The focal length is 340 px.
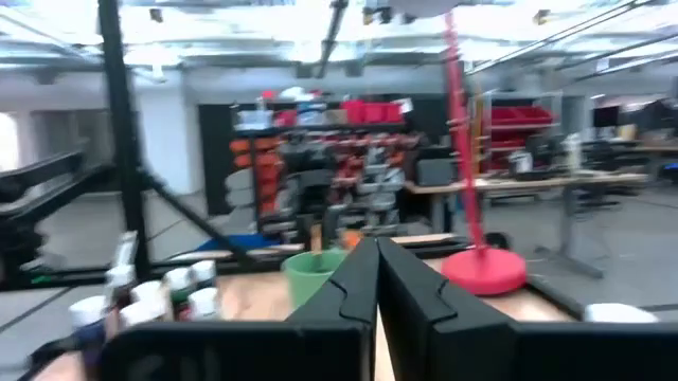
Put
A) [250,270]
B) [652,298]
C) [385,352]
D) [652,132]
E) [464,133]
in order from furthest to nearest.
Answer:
1. [652,132]
2. [652,298]
3. [250,270]
4. [464,133]
5. [385,352]

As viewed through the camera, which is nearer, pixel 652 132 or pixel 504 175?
pixel 504 175

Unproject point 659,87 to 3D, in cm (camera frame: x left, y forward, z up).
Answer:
(-431.9, 463.5, 143.7)

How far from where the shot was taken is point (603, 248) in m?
2.909

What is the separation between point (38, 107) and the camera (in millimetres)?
4222

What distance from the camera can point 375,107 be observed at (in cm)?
230.7

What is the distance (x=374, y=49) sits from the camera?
4691mm

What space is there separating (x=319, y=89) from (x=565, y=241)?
11.096 ft

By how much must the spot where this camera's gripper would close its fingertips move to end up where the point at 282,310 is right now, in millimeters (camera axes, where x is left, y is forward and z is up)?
(105, 452, -173)

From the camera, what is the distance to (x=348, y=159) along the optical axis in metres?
2.326

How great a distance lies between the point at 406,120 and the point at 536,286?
1868mm

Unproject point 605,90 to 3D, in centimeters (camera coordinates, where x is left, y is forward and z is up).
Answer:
(-365.5, 470.9, 142.0)

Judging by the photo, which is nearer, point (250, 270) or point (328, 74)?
point (250, 270)

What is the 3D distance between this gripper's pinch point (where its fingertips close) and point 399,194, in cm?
231.0

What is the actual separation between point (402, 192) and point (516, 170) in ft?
3.328

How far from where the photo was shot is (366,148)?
2.319 meters

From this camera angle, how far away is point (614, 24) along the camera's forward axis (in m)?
4.571

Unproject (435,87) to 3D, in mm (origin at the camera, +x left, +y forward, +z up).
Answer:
(-1359, 4883, 1507)

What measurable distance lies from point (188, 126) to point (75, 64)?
1498 mm

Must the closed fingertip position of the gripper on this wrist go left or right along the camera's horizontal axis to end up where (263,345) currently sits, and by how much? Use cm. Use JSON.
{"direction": "left", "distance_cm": 1.8}

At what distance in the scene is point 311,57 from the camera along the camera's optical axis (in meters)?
4.649

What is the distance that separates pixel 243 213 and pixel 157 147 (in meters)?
2.462

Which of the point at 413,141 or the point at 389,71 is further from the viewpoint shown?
the point at 389,71

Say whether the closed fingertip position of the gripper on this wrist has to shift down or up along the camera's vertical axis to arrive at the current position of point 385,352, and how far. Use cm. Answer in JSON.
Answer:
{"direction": "down", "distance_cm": 18.5}

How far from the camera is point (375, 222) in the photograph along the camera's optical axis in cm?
239.3

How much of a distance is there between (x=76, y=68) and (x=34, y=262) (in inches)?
186.33

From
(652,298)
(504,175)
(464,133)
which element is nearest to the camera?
(464,133)
